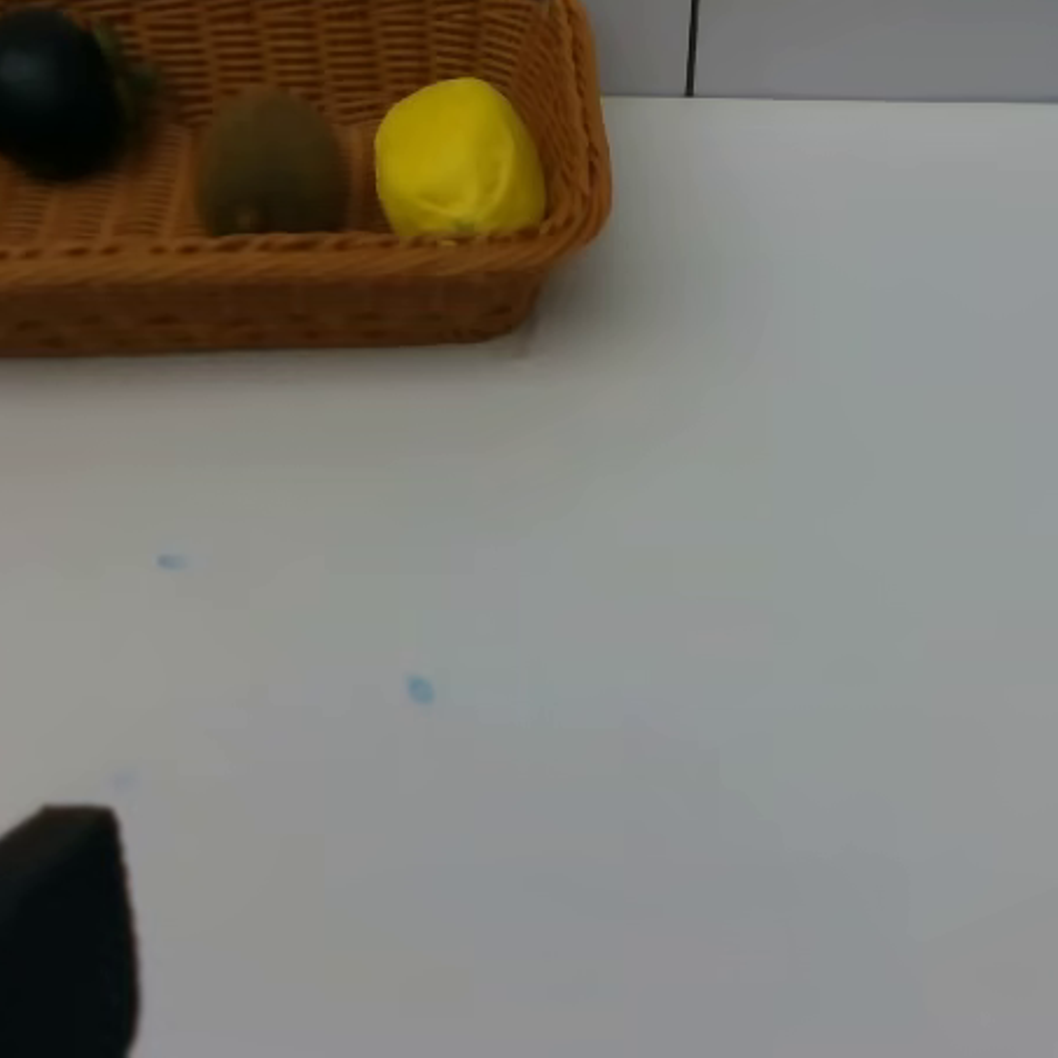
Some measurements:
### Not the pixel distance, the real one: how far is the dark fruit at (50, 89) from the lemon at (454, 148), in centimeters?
Looks like 14.9 cm.

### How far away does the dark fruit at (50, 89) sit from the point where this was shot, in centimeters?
Maybe 49.5 cm.

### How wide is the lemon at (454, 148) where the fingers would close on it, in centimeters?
My estimate is 5.6 cm.

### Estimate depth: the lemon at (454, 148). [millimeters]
Depth: 465 mm.

